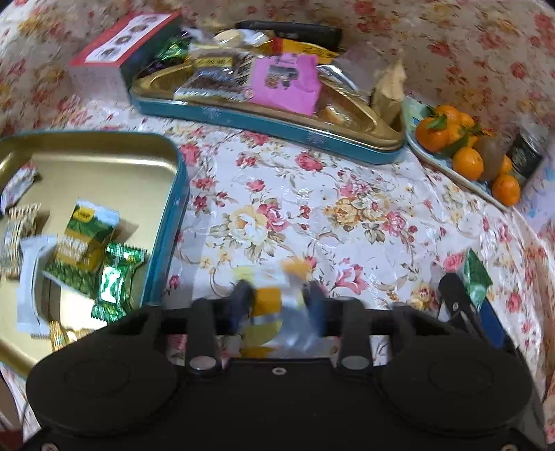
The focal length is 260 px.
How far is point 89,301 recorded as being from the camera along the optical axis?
0.145 metres

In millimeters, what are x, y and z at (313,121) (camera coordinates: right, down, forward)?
(29, -93, 215)

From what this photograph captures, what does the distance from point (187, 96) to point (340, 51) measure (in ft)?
0.718

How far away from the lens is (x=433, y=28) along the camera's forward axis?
0.200 meters

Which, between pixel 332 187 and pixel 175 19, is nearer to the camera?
pixel 332 187

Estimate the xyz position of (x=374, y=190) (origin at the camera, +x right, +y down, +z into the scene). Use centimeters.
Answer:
(8.5, -3.2, 22.1)

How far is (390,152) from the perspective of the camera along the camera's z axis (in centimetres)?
22.2

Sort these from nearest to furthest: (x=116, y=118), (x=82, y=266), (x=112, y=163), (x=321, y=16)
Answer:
(x=82, y=266) < (x=112, y=163) < (x=116, y=118) < (x=321, y=16)

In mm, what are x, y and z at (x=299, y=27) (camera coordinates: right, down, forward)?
(25, -253, 258)

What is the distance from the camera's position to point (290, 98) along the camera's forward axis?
21.8 cm

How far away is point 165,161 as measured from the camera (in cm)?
19.8

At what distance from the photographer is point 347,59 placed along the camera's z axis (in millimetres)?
240

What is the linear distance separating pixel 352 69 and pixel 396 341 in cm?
26.9

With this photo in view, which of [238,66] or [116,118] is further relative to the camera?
[116,118]

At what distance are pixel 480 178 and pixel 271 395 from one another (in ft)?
1.076

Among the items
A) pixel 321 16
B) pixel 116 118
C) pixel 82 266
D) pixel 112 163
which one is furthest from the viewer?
pixel 321 16

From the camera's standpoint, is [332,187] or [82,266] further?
[332,187]

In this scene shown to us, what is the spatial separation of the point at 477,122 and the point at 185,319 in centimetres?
43.7

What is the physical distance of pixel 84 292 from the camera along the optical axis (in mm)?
138

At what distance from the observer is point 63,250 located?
0.451 ft

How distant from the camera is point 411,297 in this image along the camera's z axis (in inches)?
7.09

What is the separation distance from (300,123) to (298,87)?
39 millimetres

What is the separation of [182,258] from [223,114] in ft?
0.443
